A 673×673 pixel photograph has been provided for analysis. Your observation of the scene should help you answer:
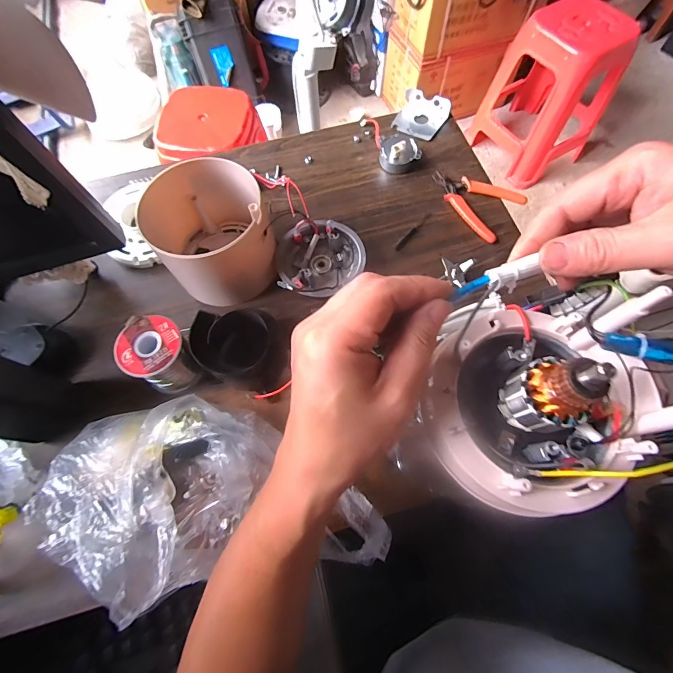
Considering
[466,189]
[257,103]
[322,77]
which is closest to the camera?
[466,189]

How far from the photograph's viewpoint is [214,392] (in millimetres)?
389

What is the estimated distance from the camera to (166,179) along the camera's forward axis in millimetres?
374

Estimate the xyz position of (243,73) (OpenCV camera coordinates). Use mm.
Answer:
(-340, -955, 1302)

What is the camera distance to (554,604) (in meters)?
0.535

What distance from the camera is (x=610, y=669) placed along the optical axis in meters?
0.302

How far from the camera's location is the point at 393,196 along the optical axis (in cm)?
49.3

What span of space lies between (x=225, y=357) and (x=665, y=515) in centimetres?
121.2

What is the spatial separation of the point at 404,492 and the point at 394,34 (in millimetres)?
1605

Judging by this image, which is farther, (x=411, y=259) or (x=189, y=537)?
(x=411, y=259)

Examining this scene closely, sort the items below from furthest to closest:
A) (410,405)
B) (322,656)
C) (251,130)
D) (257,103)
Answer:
(257,103), (251,130), (322,656), (410,405)

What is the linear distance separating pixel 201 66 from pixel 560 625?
5.773 ft

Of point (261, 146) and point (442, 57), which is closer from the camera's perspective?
point (261, 146)

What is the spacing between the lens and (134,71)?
60.33 inches

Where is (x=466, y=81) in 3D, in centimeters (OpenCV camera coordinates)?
(51.6, -101.4, 142.3)

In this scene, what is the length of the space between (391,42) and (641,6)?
3.845 ft

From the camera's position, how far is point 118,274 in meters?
0.448

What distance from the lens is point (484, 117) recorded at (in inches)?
54.13

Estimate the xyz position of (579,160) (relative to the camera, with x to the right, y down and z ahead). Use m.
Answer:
(0.984, -0.715, 1.453)

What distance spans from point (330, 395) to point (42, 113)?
1.905 meters

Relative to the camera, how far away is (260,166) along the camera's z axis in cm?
51.1

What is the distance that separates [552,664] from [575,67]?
144.8 centimetres

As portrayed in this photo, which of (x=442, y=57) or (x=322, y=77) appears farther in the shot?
(x=322, y=77)
